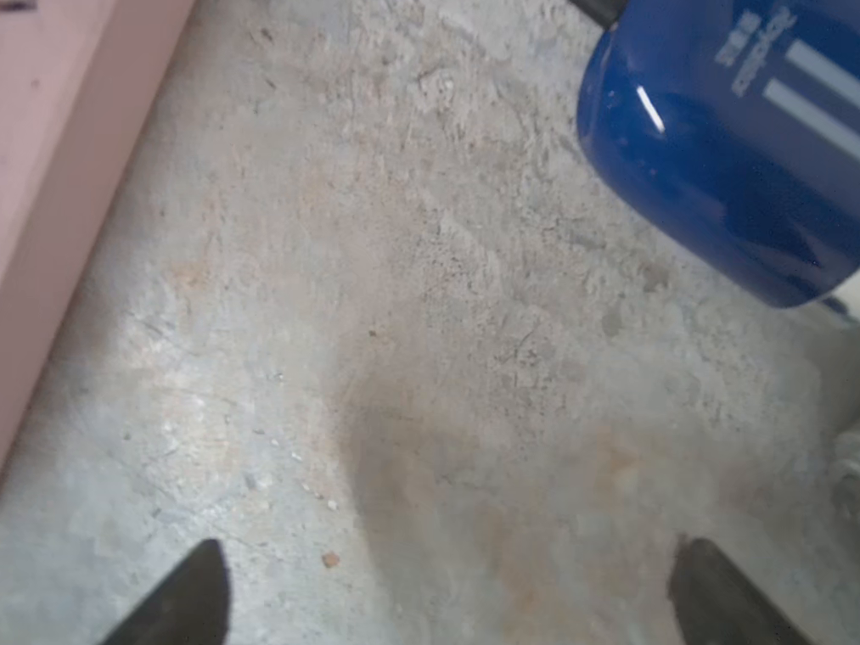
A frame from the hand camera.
How far must you still advance to be level with the blue electric shaver? 32 millimetres
To get my fingers lined up with the blue electric shaver, which way and how far do I move sideways? right 54 millimetres
